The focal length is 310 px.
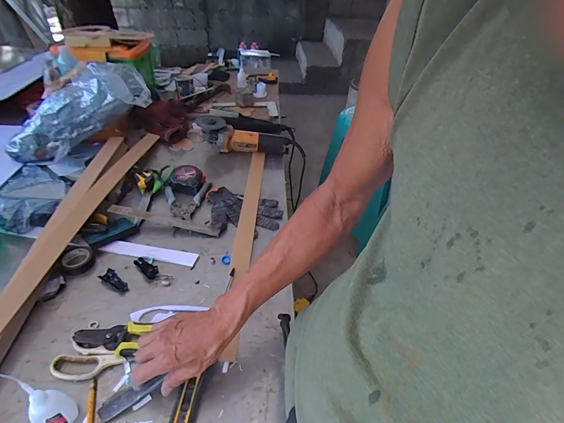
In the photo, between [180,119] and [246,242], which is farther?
[180,119]

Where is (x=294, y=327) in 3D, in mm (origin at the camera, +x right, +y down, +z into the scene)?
(17, 159, 427)

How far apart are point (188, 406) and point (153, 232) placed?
38.8 cm

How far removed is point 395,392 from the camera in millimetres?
238

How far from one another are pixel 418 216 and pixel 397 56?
12.8 cm

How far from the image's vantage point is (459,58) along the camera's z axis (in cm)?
20.4

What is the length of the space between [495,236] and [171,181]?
74.6cm

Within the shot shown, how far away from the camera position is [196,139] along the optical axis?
3.413 ft

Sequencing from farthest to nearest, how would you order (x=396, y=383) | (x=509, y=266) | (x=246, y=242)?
(x=246, y=242), (x=396, y=383), (x=509, y=266)

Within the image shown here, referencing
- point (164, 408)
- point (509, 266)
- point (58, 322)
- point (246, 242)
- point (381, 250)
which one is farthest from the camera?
point (246, 242)

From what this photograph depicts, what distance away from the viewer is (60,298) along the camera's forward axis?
55.4 cm

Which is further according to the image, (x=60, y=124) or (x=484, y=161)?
(x=60, y=124)

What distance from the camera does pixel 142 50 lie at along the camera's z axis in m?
1.22

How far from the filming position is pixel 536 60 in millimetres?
155

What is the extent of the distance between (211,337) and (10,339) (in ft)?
1.13

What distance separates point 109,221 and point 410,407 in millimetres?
666

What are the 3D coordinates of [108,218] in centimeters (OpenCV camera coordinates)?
(-38.0, 1.5, 68.6)

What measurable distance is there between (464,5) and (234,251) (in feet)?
1.80

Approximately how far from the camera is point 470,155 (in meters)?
0.19

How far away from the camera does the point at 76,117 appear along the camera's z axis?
2.677 ft

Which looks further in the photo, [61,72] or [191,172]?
[61,72]

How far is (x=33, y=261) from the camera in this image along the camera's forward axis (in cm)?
56.3

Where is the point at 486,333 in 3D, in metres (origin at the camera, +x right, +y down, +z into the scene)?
(0.129, 0.077, 0.197)
